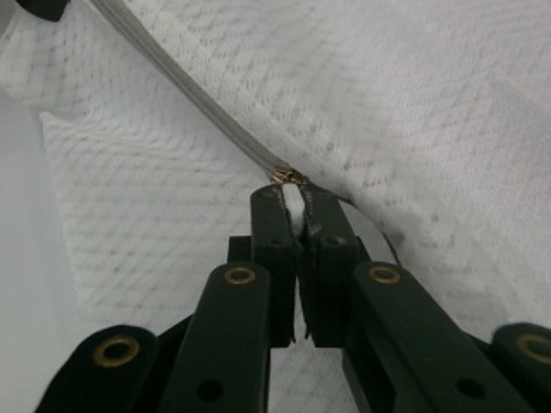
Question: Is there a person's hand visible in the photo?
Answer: No, there is no hand in view.

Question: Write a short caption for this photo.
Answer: Black gripper working a zipper on white mesh

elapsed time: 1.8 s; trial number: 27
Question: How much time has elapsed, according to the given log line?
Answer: 1.8 s

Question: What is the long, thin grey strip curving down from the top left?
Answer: A zipper

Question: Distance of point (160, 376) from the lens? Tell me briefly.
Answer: Looks like 2.3 in.

